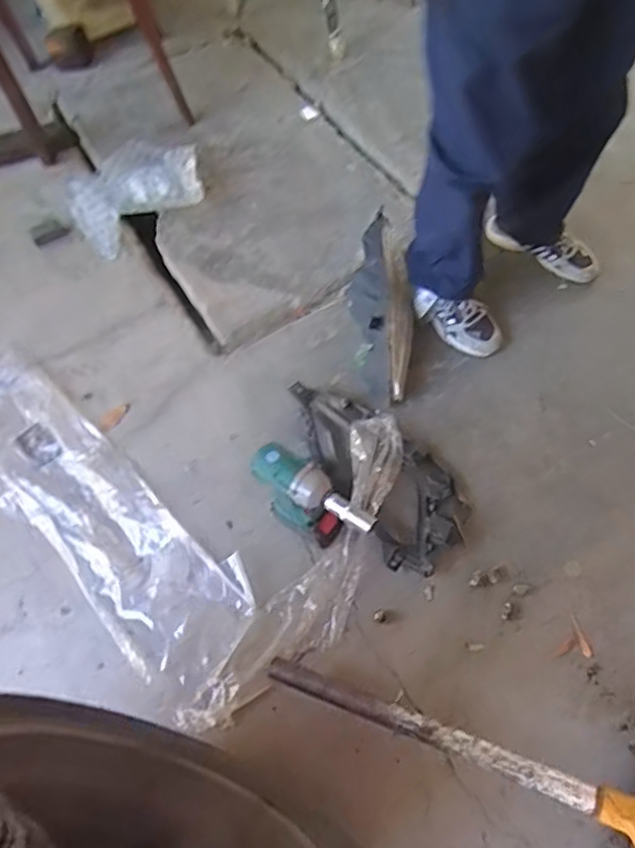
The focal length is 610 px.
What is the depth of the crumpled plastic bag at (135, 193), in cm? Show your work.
Endpoints: (78, 229), (196, 150)
Actual size ≈ 34.6 cm
Apparent size = √((196 - 78)² + (229 - 150)²) = 142 px
Depth = focal length · actual size / apparent size = 610 · 34.6 / 142 = 148.6 cm
